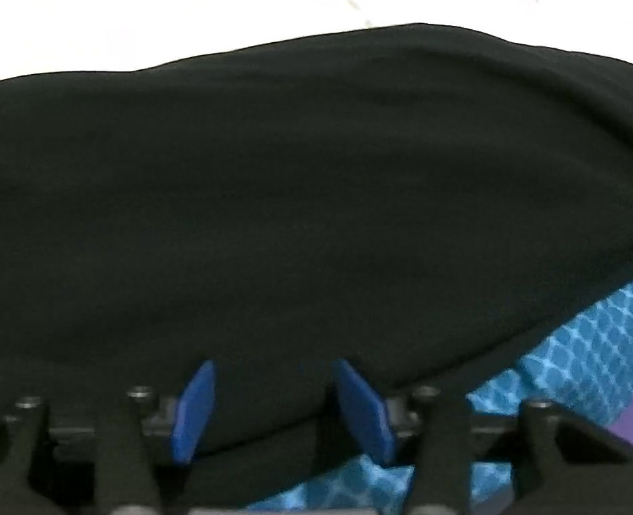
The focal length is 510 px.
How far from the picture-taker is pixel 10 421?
82mm

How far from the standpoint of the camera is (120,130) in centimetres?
20.3

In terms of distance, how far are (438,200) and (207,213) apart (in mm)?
103

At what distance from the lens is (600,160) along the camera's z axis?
0.272 meters

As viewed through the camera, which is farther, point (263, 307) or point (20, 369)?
point (263, 307)

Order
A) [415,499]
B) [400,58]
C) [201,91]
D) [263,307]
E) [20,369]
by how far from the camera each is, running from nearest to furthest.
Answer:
[415,499] → [20,369] → [263,307] → [201,91] → [400,58]

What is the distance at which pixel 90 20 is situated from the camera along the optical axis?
11.81 inches

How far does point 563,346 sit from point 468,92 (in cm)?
14.7

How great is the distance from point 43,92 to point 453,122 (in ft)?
0.668

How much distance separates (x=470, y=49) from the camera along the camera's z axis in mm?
285

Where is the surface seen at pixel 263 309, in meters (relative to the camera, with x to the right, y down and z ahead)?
(-0.019, 0.019, 0.180)

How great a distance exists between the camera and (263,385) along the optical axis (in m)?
0.165

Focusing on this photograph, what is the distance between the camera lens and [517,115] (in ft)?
0.881

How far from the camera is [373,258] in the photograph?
0.202 m

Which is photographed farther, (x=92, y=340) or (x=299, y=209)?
(x=299, y=209)

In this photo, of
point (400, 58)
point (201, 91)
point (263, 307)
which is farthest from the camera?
point (400, 58)

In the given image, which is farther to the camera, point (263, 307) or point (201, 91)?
point (201, 91)

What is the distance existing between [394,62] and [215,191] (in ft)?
0.446

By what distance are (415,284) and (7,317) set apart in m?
0.155

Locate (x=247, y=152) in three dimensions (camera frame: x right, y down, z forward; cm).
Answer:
(-2.9, -4.5, 21.3)

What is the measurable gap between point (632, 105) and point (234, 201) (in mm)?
283

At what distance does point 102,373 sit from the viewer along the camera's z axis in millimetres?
156

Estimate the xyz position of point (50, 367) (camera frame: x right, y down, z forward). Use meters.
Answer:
(-0.089, 0.037, 0.152)
